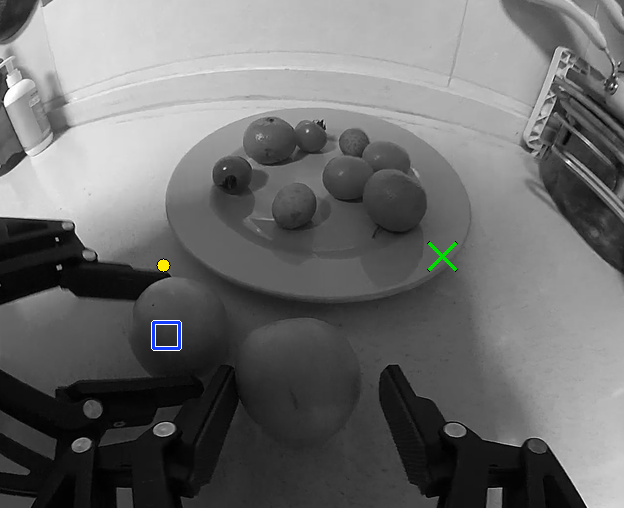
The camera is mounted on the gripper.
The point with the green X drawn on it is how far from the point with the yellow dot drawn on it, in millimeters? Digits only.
170
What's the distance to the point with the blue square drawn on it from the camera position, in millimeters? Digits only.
106
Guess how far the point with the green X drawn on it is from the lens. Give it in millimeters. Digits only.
163
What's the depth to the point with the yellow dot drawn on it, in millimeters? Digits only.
176
